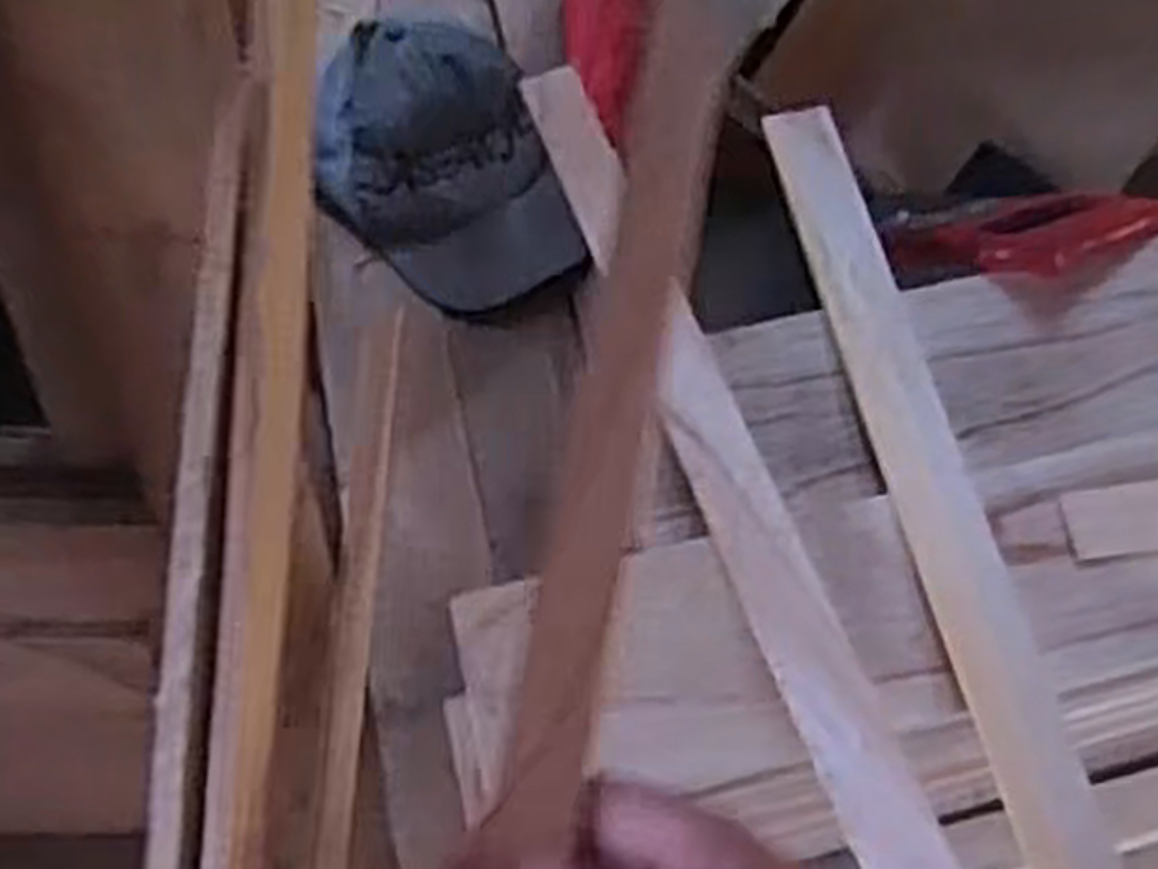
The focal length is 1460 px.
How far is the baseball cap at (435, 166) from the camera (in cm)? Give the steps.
Edge pixels: (447, 16), (447, 314)
Real span ≈ 20.5 cm
Apparent span = 314 − 16 = 298 px
Depth = focal length × real span ÷ apparent span = 1460 × 20.5 ÷ 298 = 100.4 cm
